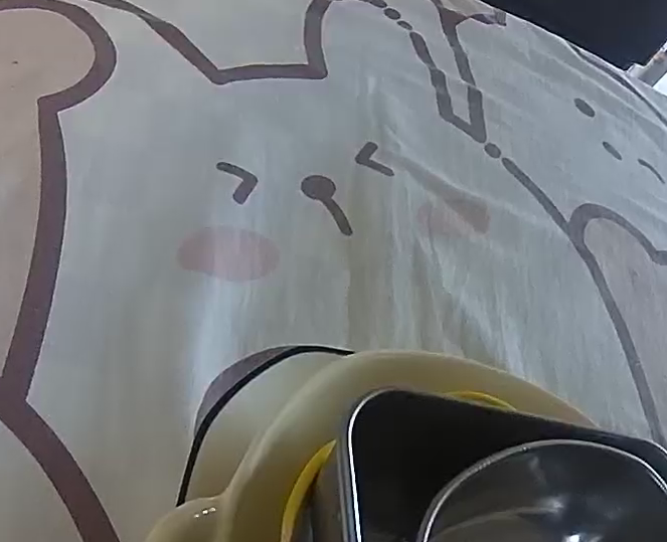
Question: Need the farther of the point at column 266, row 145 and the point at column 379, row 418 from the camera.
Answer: point at column 266, row 145

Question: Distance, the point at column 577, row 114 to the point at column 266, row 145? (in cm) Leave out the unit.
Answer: 30.2

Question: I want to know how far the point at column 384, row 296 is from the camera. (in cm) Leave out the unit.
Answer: 36.2

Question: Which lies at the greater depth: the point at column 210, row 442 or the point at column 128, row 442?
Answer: point at column 128, row 442

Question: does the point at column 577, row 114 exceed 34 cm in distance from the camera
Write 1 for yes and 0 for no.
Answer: 1

